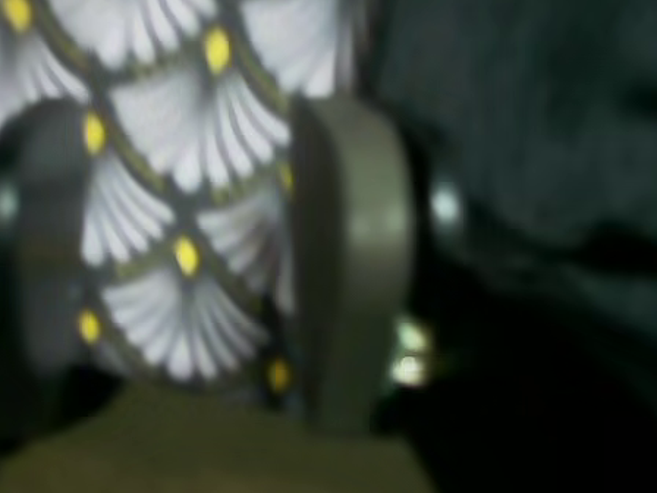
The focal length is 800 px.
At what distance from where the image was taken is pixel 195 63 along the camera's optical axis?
142 mm

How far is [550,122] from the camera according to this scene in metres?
0.141

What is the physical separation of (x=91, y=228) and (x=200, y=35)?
43mm

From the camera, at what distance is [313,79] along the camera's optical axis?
142mm

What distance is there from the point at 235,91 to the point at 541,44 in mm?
52

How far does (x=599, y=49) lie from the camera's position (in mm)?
137

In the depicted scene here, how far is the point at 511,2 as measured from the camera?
5.35 inches

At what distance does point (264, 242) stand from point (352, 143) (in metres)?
0.064

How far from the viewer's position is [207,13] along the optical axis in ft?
0.456

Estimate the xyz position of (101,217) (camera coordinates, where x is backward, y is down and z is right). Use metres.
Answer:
(-0.151, -0.006, -0.044)

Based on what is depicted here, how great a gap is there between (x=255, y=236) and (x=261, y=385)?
3.0cm

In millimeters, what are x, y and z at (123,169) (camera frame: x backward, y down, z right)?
(-148, -15, -39)

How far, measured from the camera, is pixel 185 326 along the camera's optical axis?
0.511 ft

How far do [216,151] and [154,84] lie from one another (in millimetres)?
17

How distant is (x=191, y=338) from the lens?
15.7 centimetres

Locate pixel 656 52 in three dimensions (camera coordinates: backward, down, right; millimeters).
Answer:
(-137, -32, 52)

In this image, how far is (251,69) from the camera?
142 mm

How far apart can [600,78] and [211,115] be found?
0.066 meters
